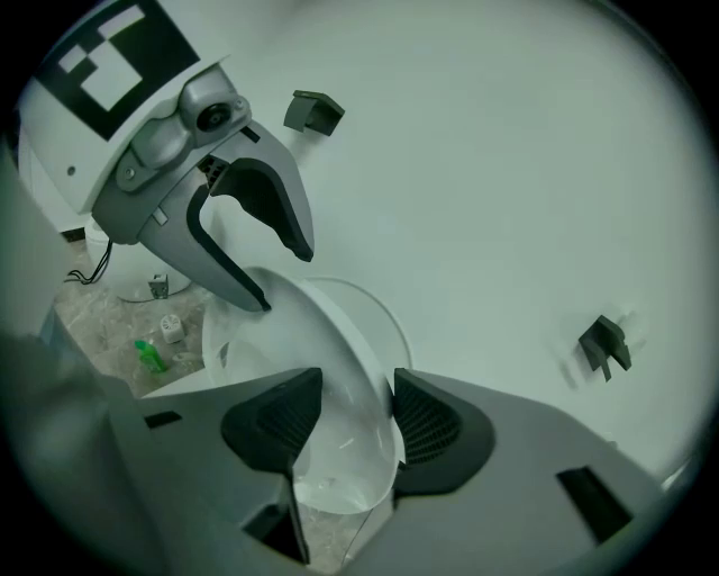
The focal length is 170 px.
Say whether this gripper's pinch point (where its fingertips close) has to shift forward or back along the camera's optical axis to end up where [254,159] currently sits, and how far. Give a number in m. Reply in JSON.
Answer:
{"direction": "back", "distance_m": 0.023}

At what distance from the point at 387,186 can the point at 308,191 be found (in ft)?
0.937

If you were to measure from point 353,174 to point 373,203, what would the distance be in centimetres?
11.3

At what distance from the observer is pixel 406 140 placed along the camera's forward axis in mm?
358

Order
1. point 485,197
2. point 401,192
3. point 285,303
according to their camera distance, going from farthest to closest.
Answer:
point 401,192
point 485,197
point 285,303

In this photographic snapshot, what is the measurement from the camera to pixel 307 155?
50.6 cm

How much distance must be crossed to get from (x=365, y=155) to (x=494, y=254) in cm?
42.7

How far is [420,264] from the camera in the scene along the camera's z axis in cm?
39.5

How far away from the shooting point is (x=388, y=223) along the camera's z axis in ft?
1.422

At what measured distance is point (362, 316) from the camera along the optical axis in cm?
20.0

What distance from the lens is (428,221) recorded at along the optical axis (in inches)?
15.16

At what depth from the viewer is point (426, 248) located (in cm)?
39.4

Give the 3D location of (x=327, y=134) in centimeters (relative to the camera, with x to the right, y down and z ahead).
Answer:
(-10.7, -50.0, 44.9)

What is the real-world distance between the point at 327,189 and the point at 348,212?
11.6cm

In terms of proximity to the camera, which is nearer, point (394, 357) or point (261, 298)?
point (261, 298)

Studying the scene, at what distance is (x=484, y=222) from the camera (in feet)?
1.063

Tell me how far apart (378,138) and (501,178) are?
337 millimetres

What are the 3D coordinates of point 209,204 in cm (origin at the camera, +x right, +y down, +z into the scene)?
(-89.6, -48.4, 76.0)

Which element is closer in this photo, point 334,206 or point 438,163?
point 438,163

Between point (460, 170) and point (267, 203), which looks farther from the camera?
point (460, 170)

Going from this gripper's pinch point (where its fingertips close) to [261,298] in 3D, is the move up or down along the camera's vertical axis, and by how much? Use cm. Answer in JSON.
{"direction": "up", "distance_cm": 4.4}

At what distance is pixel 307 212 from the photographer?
0.418 ft

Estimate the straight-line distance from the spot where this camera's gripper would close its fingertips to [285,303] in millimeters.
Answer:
60

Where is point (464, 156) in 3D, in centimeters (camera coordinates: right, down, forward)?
(24.9, -30.5, 30.8)

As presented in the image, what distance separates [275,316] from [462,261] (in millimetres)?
385

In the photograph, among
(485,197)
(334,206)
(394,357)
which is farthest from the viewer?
(334,206)

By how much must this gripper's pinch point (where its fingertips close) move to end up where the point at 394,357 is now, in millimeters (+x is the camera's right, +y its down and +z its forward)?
(47, 29, 77)
